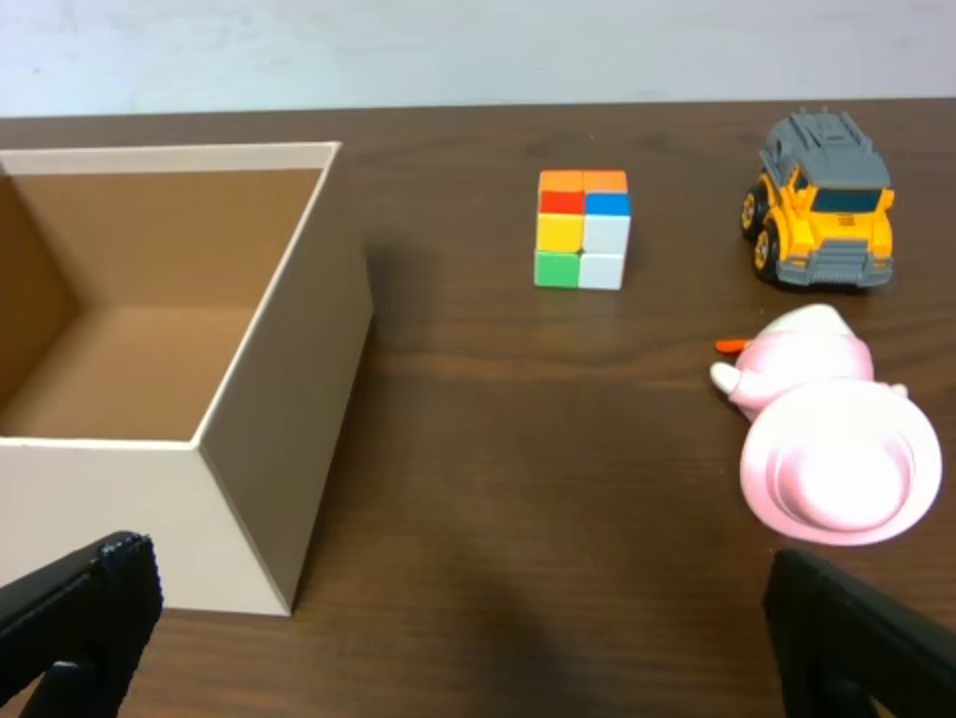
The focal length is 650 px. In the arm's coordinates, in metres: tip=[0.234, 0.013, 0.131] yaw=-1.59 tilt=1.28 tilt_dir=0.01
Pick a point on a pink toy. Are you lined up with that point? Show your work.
Pink toy: pixel (843, 455)
Going straight down, the gripper lands: below the picture
Gap right in the picture: about 0.123 m
Gap up in the picture: about 0.096 m
Picture right, in the arm's axes = (cos(yaw), sin(yaw)) = (cos(-1.59), sin(-1.59)) = (-0.019, -1.000)
Picture up, in the arm's axes = (-sin(yaw), cos(yaw)) = (1.000, -0.019)
Move = gap right * picture right + gap up * picture up = 0.123 * (-0.019, -1.000) + 0.096 * (1.000, -0.019) = (0.094, -0.125) m
Target = tip + move = (0.234, 0.013) + (0.094, -0.125) = (0.328, -0.112) m
Length of the move = sqrt(0.094^2 + (-0.125)^2) = 0.156 m
Lined up (within 0.02 m)? 0.156 >= 0.02, so no
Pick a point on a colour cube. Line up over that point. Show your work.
Colour cube: pixel (585, 199)
Going straight down, the gripper lands: below the picture
Gap right in the picture: about 0.061 m
Gap up in the picture: about 0.273 m
Picture right, in the arm's axes = (cos(yaw), sin(yaw)) = (cos(-1.59), sin(-1.59)) = (-0.019, -1.000)
Picture up, in the arm's axes = (-sin(yaw), cos(yaw)) = (1.000, -0.019)
Move = gap right * picture right + gap up * picture up = 0.061 * (-0.019, -1.000) + 0.273 * (1.000, -0.019) = (0.272, -0.066) m
Target = tip + move = (0.234, 0.013) + (0.272, -0.066) = (0.506, -0.053) m
Length of the move = sqrt(0.272^2 + (-0.066)^2) = 0.280 m
Already lined up (within 0.02 m)? 0.280 >= 0.02, so no
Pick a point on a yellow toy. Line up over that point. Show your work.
Yellow toy: pixel (819, 197)
Going straight down, the gripper lands: below the picture
Gap right in the picture: about 0.176 m
Gap up in the picture: about 0.253 m
Picture right, in the arm's axes = (cos(yaw), sin(yaw)) = (cos(-1.59), sin(-1.59)) = (-0.019, -1.000)
Picture up, in the arm's axes = (-sin(yaw), cos(yaw)) = (1.000, -0.019)
Move = gap right * picture right + gap up * picture up = 0.176 * (-0.019, -1.000) + 0.253 * (1.000, -0.019) = (0.250, -0.181) m
Target = tip + move = (0.234, 0.013) + (0.250, -0.181) = (0.484, -0.168) m
Length of the move = sqrt(0.250^2 + (-0.181)^2) = 0.309 m
Already lined up (within 0.02 m)? 0.309 >= 0.02, so no
